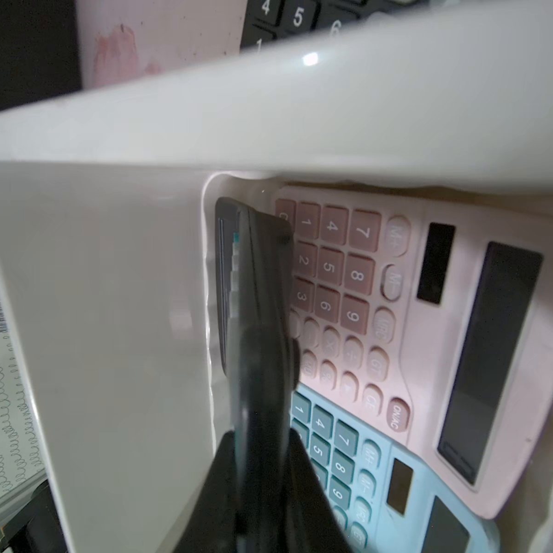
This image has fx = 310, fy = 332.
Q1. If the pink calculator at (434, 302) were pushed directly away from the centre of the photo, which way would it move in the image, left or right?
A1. Right.

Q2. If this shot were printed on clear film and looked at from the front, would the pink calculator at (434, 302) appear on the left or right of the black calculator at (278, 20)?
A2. Right.

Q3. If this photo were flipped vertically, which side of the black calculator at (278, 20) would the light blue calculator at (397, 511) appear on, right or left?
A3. Right.

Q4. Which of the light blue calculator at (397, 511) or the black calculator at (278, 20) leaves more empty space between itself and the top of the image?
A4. The light blue calculator.

